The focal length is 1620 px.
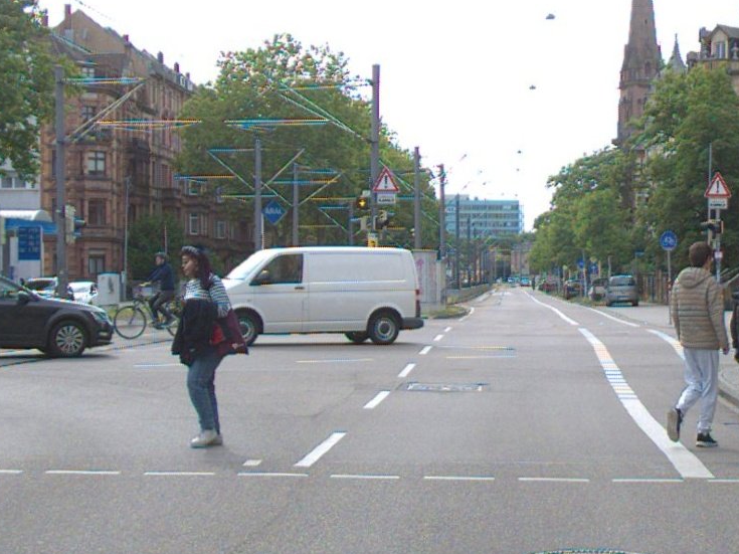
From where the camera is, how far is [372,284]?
34009mm

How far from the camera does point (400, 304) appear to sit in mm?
34158

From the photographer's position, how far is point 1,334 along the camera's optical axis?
27942 millimetres

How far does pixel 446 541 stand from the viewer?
29.8ft

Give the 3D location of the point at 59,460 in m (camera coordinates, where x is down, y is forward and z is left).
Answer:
(1.38, 13.16, 2.42)

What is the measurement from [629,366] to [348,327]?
825cm

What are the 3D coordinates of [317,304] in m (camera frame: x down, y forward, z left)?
(0.53, 33.57, 1.04)

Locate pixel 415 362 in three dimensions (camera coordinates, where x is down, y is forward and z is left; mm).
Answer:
(1388, 27880, -802)

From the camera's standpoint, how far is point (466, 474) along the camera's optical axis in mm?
12320

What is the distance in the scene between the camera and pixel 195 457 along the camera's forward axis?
44.2 feet

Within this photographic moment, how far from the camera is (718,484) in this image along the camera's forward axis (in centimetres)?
1160

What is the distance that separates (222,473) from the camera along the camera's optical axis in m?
12.3

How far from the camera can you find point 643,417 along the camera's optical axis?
18148 mm
